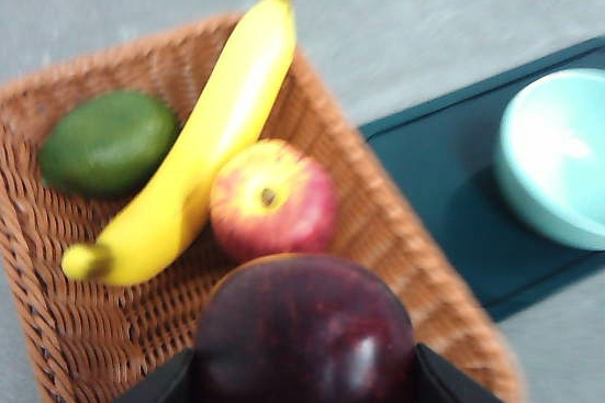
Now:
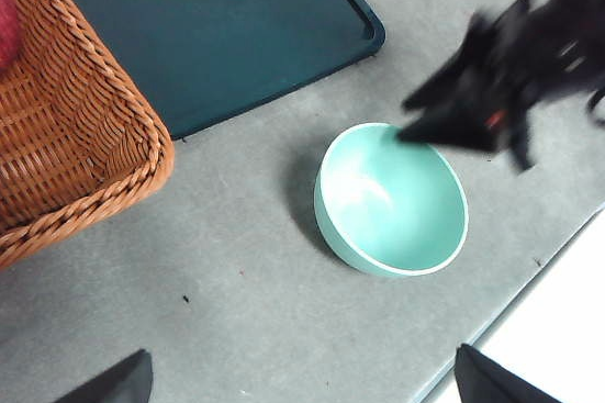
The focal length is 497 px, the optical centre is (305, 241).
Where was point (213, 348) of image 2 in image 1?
out of view
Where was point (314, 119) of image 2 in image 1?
out of view
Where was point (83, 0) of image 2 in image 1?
[385, 163]
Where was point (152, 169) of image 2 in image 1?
out of view
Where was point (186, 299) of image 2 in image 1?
out of view
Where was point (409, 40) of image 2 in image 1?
out of view
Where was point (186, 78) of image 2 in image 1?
[495, 249]
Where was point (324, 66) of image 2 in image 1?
out of view
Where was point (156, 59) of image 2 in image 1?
[461, 227]
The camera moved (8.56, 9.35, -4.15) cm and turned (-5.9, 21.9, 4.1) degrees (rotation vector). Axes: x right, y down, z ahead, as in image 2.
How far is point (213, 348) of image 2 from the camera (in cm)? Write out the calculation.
Same point in image 1: out of view, so can't triangulate
Depth by eye ≈ 32.8 cm
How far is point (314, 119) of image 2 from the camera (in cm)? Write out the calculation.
Same point in image 1: out of view, so can't triangulate
Depth by eye ≈ 42.9 cm
